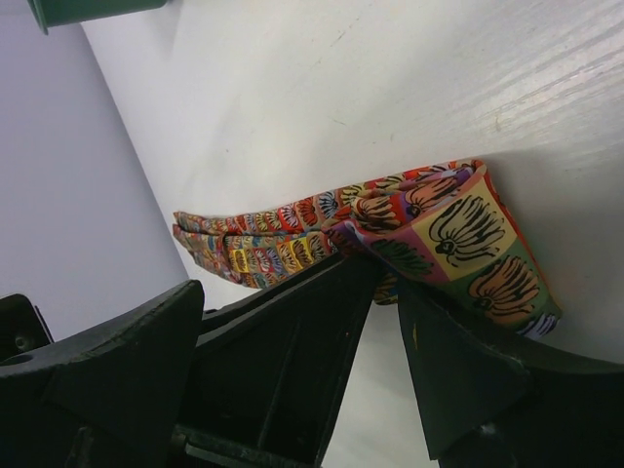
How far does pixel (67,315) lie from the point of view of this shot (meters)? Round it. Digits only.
0.59

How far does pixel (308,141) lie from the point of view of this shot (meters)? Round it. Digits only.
0.19

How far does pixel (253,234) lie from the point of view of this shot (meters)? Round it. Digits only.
0.30

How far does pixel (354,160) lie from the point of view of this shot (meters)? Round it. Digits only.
0.17

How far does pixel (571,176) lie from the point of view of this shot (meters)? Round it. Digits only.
0.10

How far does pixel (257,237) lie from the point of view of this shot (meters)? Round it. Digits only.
0.29

